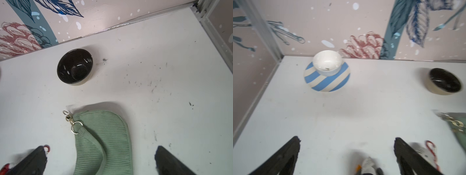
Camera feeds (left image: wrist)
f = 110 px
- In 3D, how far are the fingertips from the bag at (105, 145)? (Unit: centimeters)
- ~20.7cm
